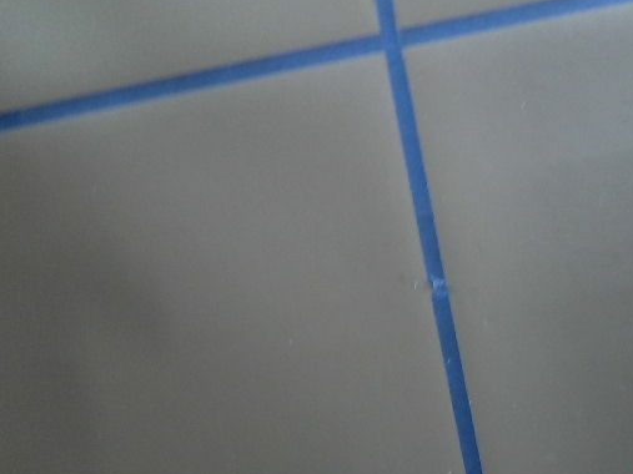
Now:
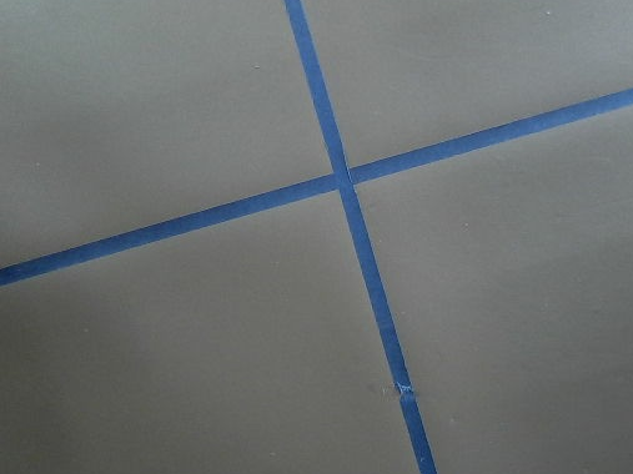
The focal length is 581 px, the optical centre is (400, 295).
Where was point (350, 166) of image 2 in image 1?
[399, 26]
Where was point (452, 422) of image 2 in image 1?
[486, 323]
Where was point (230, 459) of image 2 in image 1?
[243, 343]
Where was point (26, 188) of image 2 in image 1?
[36, 23]
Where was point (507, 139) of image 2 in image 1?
[579, 10]
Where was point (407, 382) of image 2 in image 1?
[441, 276]
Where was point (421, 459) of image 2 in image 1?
[448, 360]
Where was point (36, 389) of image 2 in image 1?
[37, 249]
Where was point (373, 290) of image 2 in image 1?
[413, 170]
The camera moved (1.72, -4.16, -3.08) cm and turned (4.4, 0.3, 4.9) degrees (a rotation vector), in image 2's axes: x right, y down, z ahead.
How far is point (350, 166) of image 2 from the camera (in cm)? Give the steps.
Match in image 1: (399, 26)
Lens distortion: small
With the camera's turn undone = (399, 26) rotated by (-4.4, -0.3, -4.9) degrees = (376, 79)
Disparity in y = 79 − 166 = -87 px
Pixels from centre = 79 − 295 = -216 px
Depth = (focal length × move down − pixels from centre × move ahead) ÷ disparity = (581 × (-4.16) − (-216) × (-3.08)) ÷ (-87) = (-2416.96 − 665.28) ÷ (-87) = -3082.24 ÷ (-87) = 35.4 cm
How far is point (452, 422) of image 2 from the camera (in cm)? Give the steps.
Match in image 1: (486, 323)
Lens distortion: small
With the camera's turn undone = (486, 323) rotated by (-4.4, -0.3, -4.9) degrees = (487, 360)
Disparity in y = 360 − 422 = -62 px
Pixels from centre = 360 − 295 = 65 px
Depth = (focal length × move down − pixels from centre × move ahead) ÷ disparity = (581 × (-4.16) − 65 × (-3.08)) ÷ (-62) = (-2416.96 − (-200.2)) ÷ (-62) = -2216.76 ÷ (-62) = 35.8 cm
